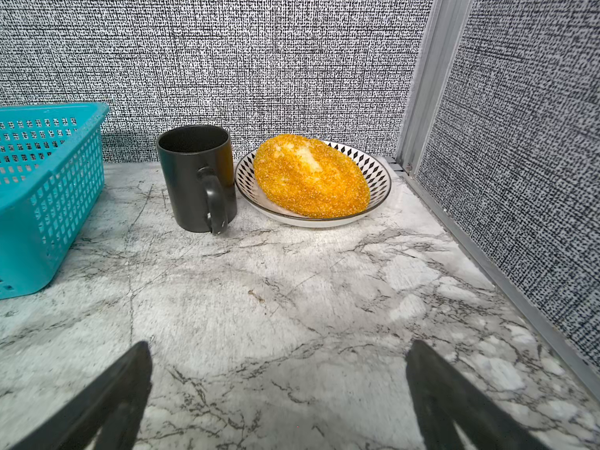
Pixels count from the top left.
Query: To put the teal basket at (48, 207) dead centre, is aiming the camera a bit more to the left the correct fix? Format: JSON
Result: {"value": "yes"}
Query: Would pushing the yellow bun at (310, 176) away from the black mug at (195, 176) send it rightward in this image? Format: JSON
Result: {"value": "yes"}
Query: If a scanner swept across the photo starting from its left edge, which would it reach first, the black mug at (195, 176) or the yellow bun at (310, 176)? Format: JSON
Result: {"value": "the black mug"}
